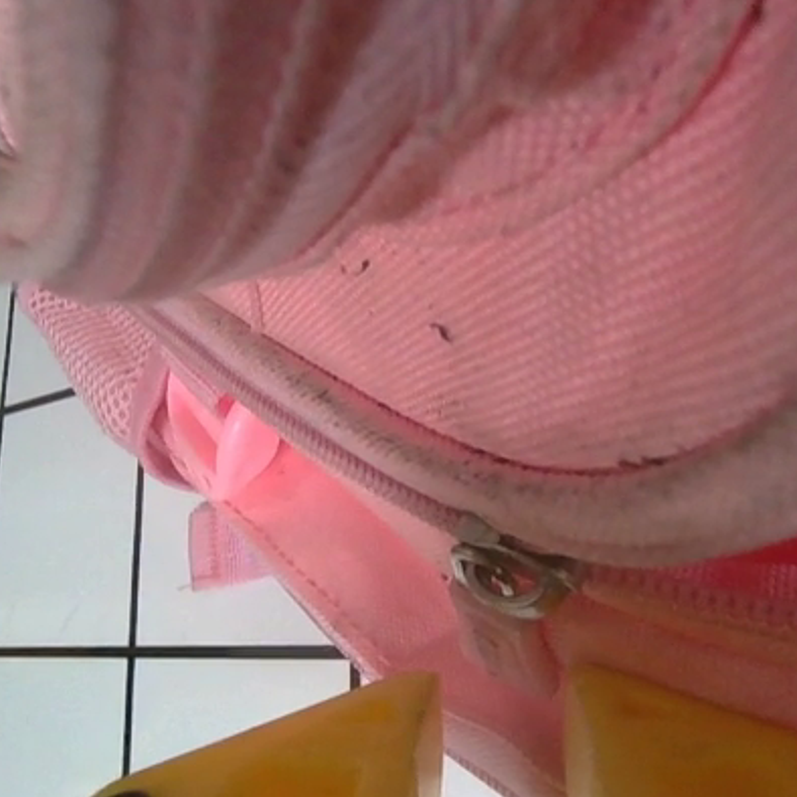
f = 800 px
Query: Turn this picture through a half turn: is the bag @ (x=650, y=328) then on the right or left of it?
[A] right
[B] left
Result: [B]
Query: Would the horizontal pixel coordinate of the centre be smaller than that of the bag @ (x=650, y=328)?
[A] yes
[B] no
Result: [A]
